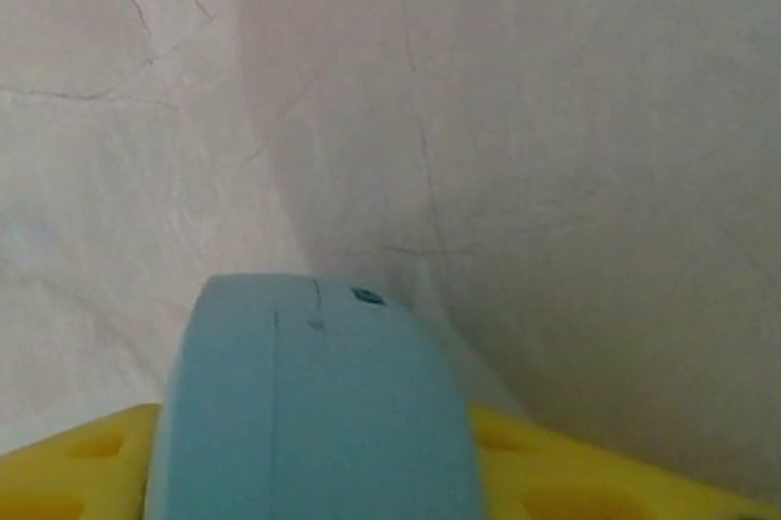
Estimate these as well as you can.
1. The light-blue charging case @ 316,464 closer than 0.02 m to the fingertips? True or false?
false
